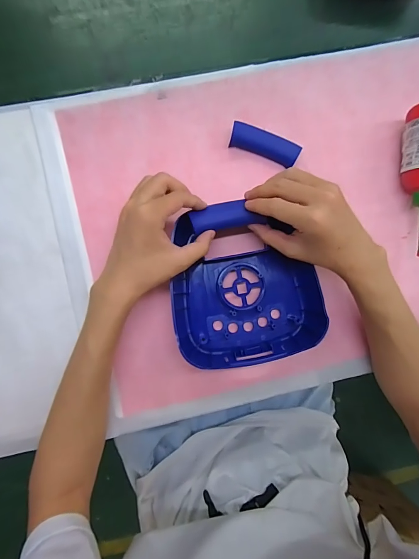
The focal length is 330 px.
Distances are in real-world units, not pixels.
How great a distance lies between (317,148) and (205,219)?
0.178 meters

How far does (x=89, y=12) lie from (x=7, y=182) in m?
0.234

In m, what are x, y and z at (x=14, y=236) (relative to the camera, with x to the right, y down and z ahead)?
(-0.228, -0.050, 0.381)

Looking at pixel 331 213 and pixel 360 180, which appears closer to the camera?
pixel 331 213

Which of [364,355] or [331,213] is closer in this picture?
[331,213]

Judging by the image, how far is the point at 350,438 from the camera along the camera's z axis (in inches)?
45.47

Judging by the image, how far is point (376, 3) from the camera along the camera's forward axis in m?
0.435

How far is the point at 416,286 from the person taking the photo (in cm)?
41.8

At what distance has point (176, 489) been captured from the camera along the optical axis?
0.490m

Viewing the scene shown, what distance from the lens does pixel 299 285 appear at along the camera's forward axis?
399 mm

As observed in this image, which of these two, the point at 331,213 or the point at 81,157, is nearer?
the point at 331,213

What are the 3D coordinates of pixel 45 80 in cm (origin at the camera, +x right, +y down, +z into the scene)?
(-32.0, -38.8, 63.7)

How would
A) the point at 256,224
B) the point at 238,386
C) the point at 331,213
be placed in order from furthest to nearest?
the point at 238,386 → the point at 256,224 → the point at 331,213

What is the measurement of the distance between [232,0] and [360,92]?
0.201 metres

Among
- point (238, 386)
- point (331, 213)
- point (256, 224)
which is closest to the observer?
point (331, 213)

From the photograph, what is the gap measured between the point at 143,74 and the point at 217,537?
55.7cm

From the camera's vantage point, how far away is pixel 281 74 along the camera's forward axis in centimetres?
40.4

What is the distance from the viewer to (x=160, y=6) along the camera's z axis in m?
0.409

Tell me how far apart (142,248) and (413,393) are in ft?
1.099

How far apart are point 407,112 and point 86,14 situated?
410 millimetres

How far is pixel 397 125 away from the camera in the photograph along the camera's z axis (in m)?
0.406

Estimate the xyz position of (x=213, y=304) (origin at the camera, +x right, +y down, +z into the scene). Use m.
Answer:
(0.004, 0.030, 0.387)

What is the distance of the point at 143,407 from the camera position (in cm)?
38.2
